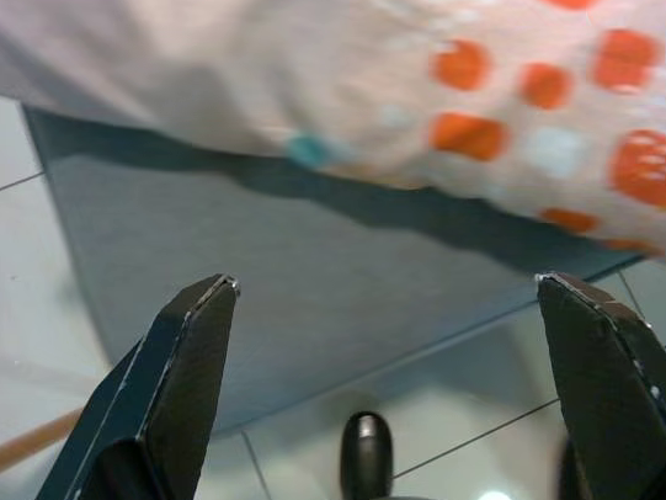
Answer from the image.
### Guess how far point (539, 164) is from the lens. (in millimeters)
215

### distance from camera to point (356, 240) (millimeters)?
298

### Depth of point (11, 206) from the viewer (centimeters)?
69.3

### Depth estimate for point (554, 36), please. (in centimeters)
18.9

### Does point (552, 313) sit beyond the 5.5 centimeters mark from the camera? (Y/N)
Y

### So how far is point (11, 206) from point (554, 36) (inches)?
28.5

